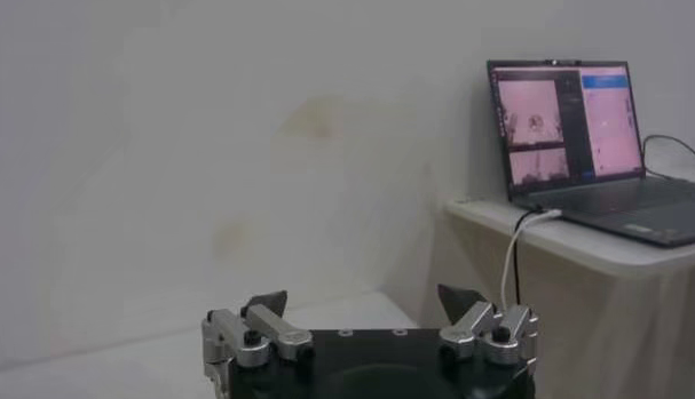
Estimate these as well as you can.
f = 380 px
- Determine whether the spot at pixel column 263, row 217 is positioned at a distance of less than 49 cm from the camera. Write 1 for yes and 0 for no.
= 0
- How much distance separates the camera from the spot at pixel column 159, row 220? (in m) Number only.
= 0.583
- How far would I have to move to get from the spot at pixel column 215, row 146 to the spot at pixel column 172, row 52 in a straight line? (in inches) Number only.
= 5.8
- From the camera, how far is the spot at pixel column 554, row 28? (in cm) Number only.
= 79.0
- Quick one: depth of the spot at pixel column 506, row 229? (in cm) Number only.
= 58.0
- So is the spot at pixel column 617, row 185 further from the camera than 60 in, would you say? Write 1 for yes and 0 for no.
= 0
